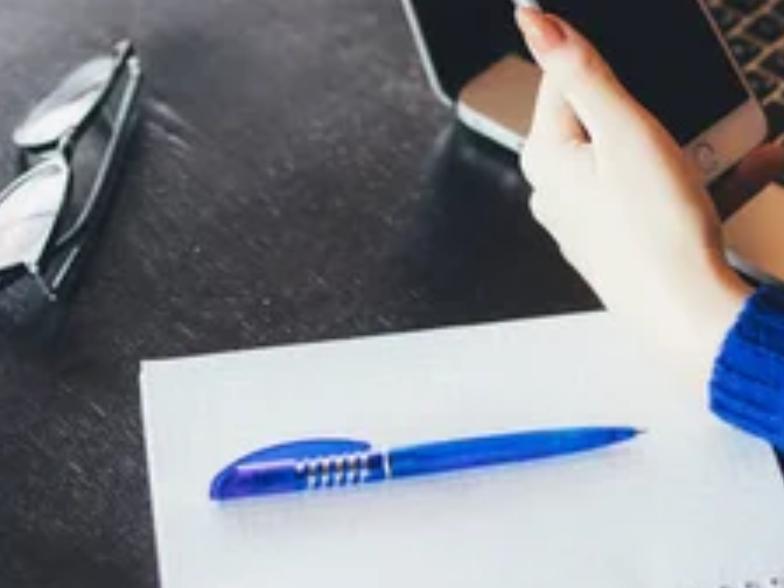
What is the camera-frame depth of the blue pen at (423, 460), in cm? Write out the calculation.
Opposite edges: (212, 479), (639, 430)
Physical size parallel to the image plane ≈ 15.8 cm
Apparent size = √((639 − 212)² + (479 − 430)²) = 430 px
Focal length ≈ 2390 px
Depth = focal length × physical size / apparent size = 2390 × 15.8 / 430 = 87.8 cm
